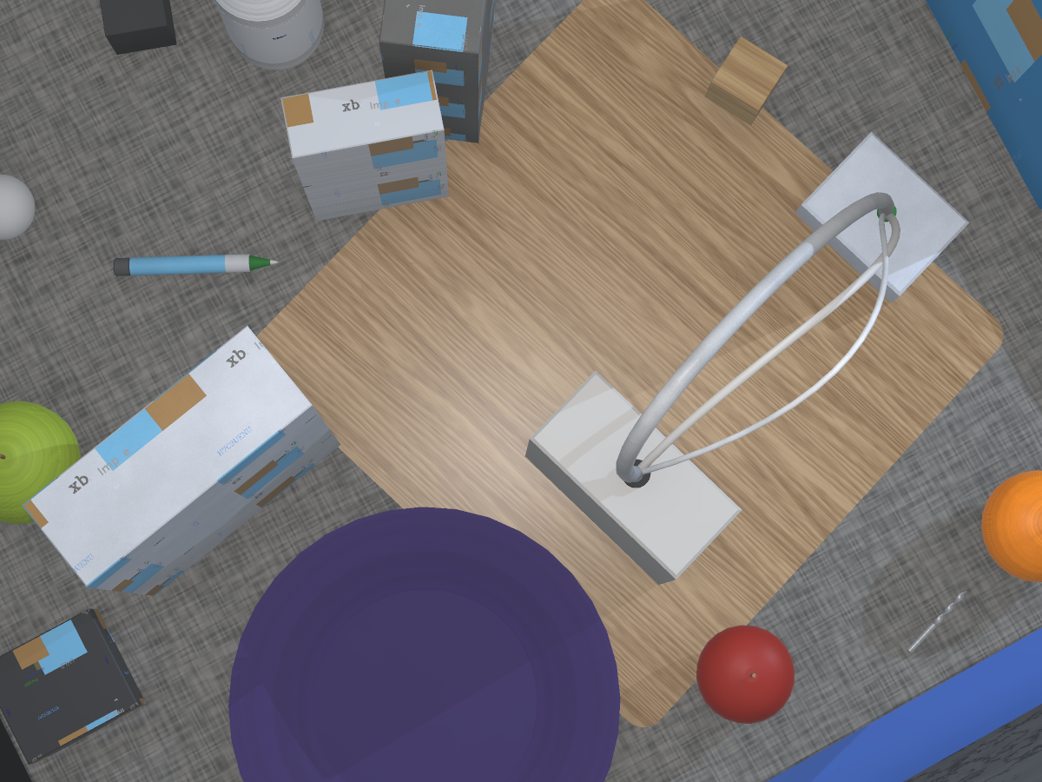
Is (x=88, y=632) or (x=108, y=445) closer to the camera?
(x=108, y=445)

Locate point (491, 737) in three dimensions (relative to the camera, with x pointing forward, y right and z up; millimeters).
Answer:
(1250, -20, -229)

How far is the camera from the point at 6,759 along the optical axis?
1.535 meters

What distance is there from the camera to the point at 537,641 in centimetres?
125.6

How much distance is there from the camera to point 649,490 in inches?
45.64

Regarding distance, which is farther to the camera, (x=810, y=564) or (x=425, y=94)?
(x=810, y=564)

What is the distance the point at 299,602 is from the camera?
1250 mm

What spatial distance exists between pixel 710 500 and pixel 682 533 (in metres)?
0.027

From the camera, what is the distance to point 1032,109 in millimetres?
1241

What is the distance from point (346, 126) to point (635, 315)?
0.268 meters

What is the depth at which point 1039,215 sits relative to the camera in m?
1.309

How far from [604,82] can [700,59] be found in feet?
0.226

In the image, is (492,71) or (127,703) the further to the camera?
(492,71)

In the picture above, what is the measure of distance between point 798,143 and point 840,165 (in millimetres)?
43

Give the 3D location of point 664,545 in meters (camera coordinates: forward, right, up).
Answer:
(1.155, 0.088, -0.094)

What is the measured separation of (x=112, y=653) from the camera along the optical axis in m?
1.228

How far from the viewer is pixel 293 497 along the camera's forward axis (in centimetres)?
127.3
